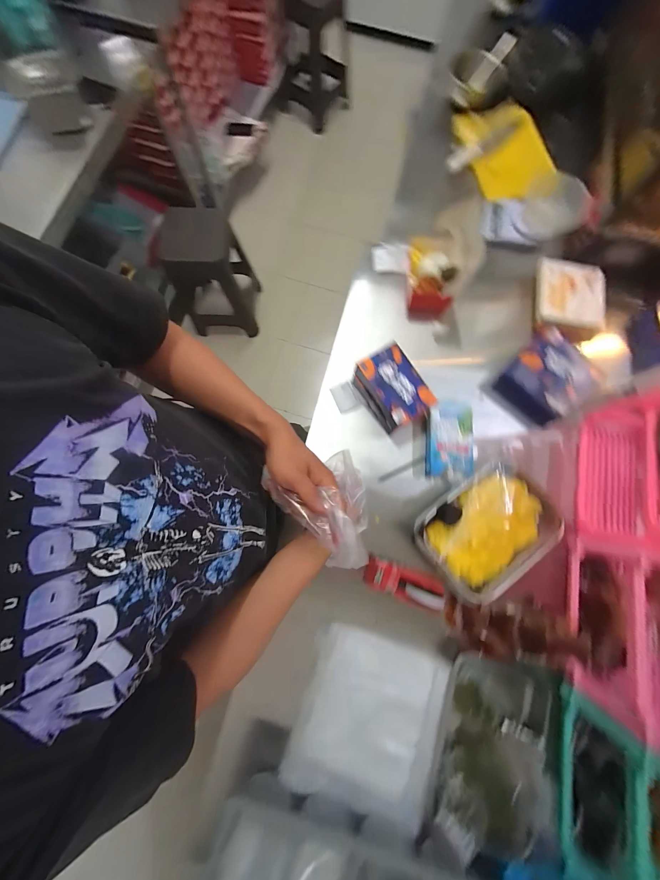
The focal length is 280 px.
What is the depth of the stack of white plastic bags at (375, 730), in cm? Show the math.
Edge pixels: (400, 641), (349, 809)
Actual size ≈ 37.0 cm
Size in the image = √((400 − 349)² + (809 − 641)²) = 176 px
Distance from the camera = focal length × actual size ÷ size in the image = 280 × 37.0 ÷ 176 = 58.9 cm
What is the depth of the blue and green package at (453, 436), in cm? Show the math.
Edge pixels: (453, 401), (449, 481)
Actual size ≈ 19.8 cm
Size in the image = √((453 − 449)² + (481 − 401)²) = 80 px
Distance from the camera = focal length × actual size ÷ size in the image = 280 × 19.8 ÷ 80 = 69.3 cm
